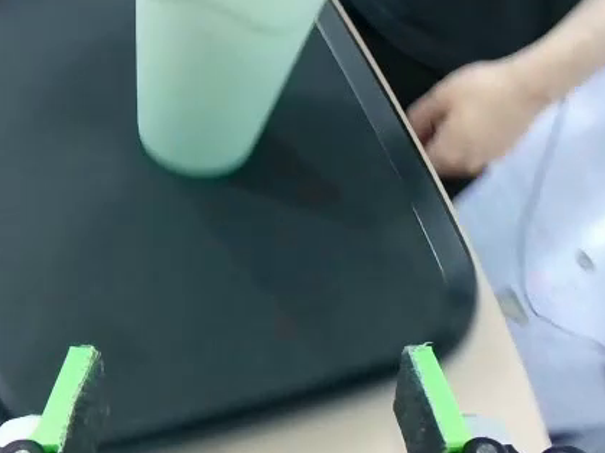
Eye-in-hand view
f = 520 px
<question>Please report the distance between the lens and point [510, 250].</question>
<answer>1437 mm</answer>
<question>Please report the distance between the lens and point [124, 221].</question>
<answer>252 mm</answer>
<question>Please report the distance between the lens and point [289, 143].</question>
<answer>309 mm</answer>
